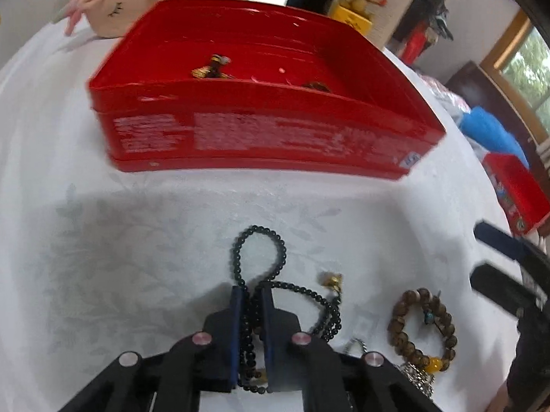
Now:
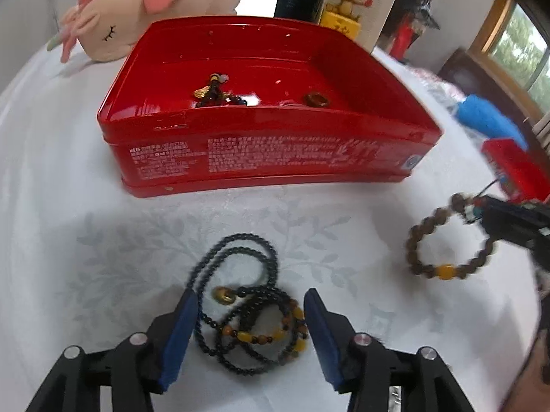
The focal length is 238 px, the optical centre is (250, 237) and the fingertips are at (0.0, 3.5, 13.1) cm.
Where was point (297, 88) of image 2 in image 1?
[299, 77]
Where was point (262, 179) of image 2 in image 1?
[252, 161]
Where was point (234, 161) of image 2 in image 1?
[224, 140]
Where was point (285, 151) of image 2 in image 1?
[278, 133]
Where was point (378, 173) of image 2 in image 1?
[375, 168]
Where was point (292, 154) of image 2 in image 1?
[285, 137]
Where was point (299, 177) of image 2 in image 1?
[292, 163]
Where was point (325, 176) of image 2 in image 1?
[319, 165]
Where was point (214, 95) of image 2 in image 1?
[212, 74]
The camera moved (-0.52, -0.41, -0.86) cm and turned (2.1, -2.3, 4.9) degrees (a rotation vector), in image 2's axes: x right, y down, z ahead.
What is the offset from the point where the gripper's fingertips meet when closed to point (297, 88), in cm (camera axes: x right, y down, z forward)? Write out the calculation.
Match in image 1: (299, 77)
Lens distortion: too large to triangulate
Depth by eye ≈ 23.3 cm
Right of the camera ≈ 5.4 cm
Down from the camera ≈ -17.2 cm
Offset = (right, down, depth) − fingertips = (5.4, -17.2, 23.3) − (0.0, 3.5, 13.1) = (5.4, -20.7, 10.2) cm
Between the fingers? no
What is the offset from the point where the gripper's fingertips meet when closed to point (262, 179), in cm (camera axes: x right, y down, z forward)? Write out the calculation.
Match in image 1: (252, 161)
Lens distortion: small
Corrected for the turn = (252, 161) rotated by (-2.1, 2.3, -4.9) degrees = (255, 170)
Shift in y = 170 − 179 = -9 px, too small to triangulate
Depth by eye ≈ 15.8 cm
Right of the camera = (x − centre x) × depth / focal length = (262 − 250) × 15.8 / 238 = 0.8 cm
Down from the camera = (y − centre y) × depth / focal length = (179 − 237) × 15.8 / 238 = -3.9 cm
Offset = (right, down, depth) − fingertips = (0.8, -3.9, 15.8) − (0.0, 3.5, 13.1) = (0.8, -7.4, 2.7) cm
Between the fingers? no
